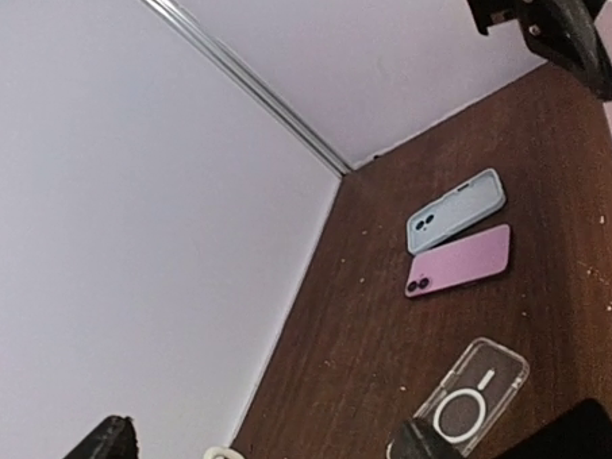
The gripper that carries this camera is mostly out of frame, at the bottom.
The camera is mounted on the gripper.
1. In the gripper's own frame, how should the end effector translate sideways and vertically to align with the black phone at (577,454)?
23.1 cm to the right, then 17.9 cm down
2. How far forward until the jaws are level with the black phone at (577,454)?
About 8.8 cm
